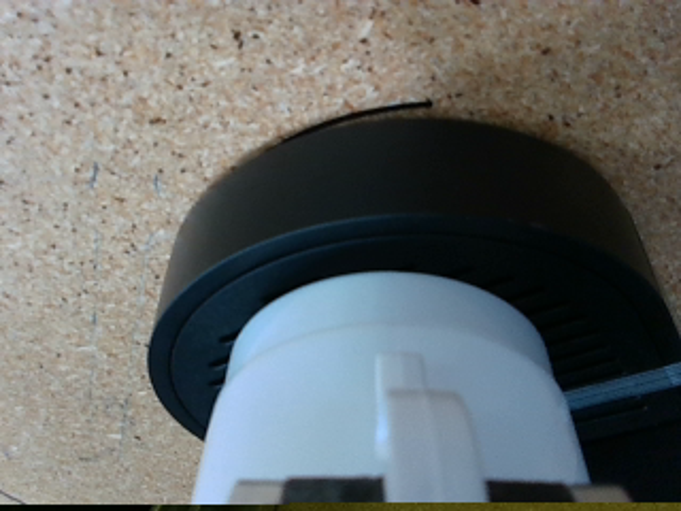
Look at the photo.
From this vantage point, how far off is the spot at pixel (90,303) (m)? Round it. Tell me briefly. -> The camera is separated from the spot at pixel (90,303) by 0.18m.
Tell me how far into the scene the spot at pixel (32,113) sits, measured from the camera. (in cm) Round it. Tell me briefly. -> From where the picture was taken, the spot at pixel (32,113) is about 13cm away.
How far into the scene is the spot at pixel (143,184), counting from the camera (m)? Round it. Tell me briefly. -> The z-distance from the camera to the spot at pixel (143,184) is 0.15m.
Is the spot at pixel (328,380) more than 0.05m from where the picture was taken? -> yes
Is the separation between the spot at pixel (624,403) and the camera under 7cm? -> no
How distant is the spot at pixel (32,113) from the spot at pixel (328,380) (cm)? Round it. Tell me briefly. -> As the crow flies, the spot at pixel (328,380) to the spot at pixel (32,113) is 8cm.
